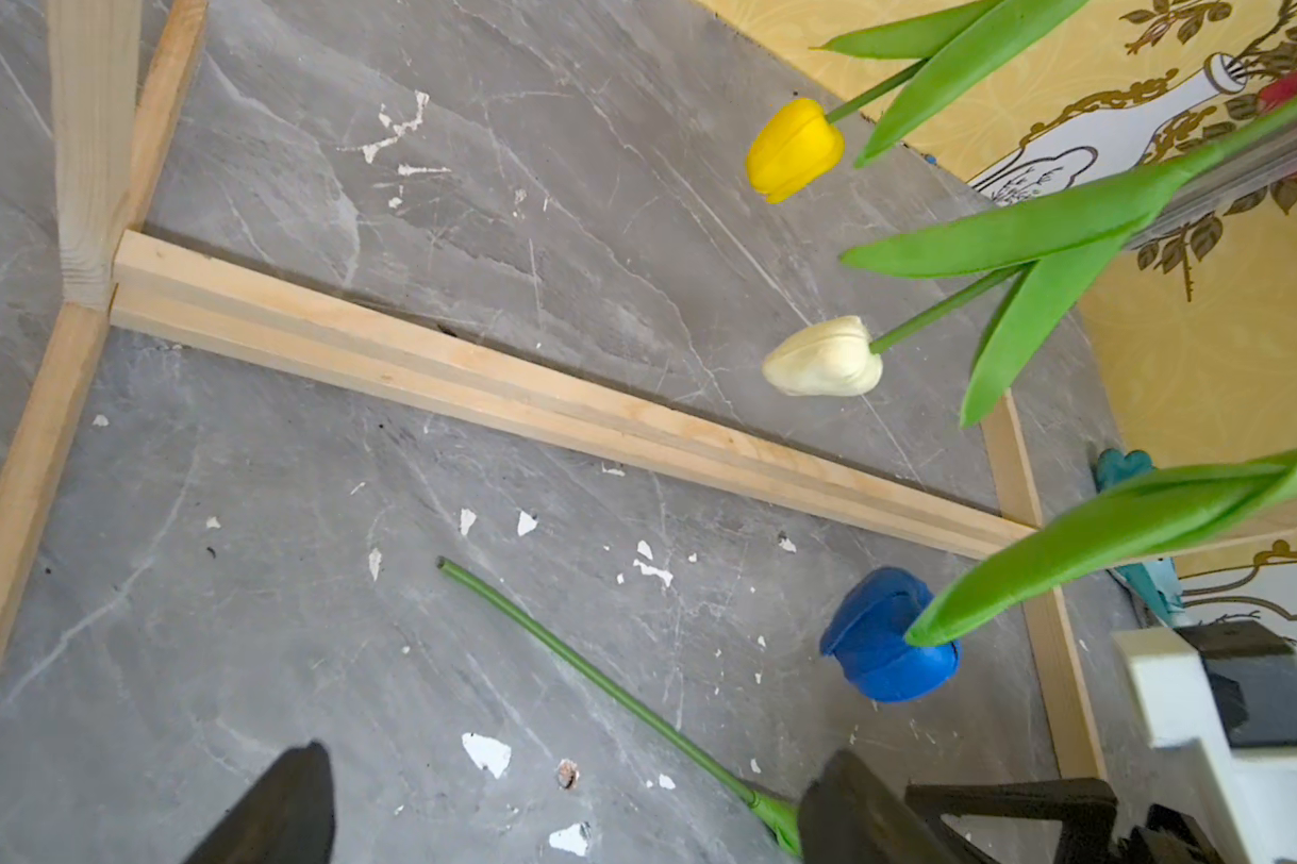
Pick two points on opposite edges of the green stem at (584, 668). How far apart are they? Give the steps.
Real size ≈ 17.9 cm
Endpoints: (440, 558), (756, 799)
Apparent size = √((756 - 440)² + (799 - 558)²) = 397 px
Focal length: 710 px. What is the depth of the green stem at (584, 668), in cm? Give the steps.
Distance = focal length · real size / apparent size = 710 · 17.9 / 397 = 32.0 cm
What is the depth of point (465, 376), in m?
0.28
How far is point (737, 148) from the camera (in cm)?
52.5
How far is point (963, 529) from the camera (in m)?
0.44
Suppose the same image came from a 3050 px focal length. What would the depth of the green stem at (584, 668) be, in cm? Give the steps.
Distance = focal length · real size / apparent size = 3050 · 17.9 / 397 = 137.5 cm
